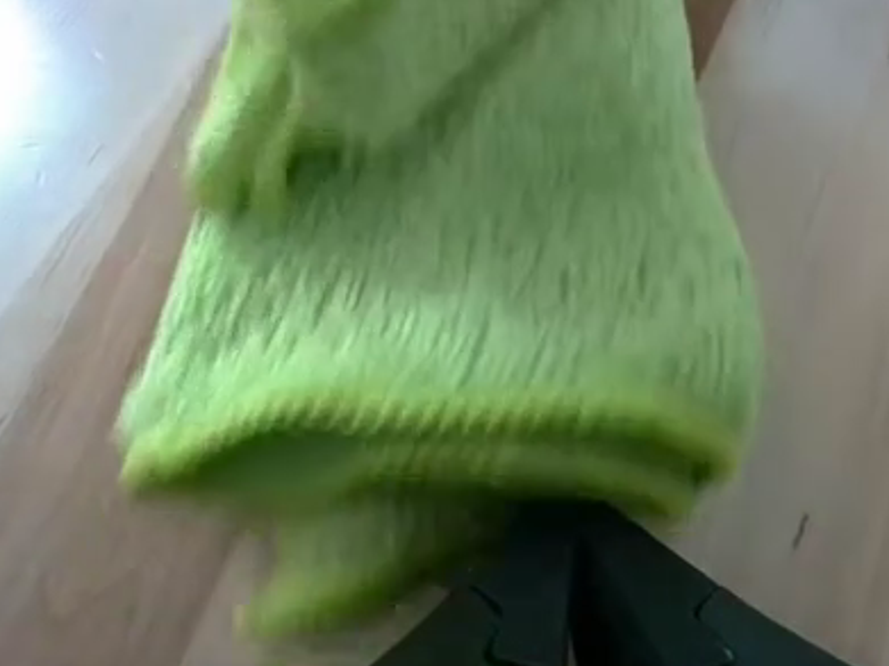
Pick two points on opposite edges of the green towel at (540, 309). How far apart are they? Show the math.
Real size ≈ 8.7 cm
Opposite edges: (164, 309), (755, 309)
Size in the image = 755 - 164 = 591 px
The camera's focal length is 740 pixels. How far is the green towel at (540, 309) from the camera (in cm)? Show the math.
Depth = focal length × real size / size in the image = 740 × 8.7 / 591 = 10.9 cm
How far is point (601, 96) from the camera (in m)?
0.117
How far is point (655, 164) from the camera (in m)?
0.114
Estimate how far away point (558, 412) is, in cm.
9.8
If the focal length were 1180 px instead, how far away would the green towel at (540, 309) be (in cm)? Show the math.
Depth = focal length × real size / size in the image = 1180 × 8.7 / 591 = 17.4 cm
